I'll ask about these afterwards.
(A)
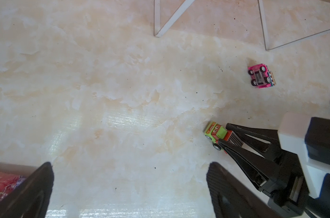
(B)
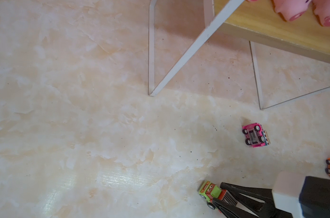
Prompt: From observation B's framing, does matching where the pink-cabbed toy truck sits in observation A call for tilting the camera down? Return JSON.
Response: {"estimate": "yes"}

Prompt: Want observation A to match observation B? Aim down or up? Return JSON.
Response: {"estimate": "up"}

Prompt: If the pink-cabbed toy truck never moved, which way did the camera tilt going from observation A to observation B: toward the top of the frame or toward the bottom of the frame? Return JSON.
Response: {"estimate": "toward the top of the frame"}

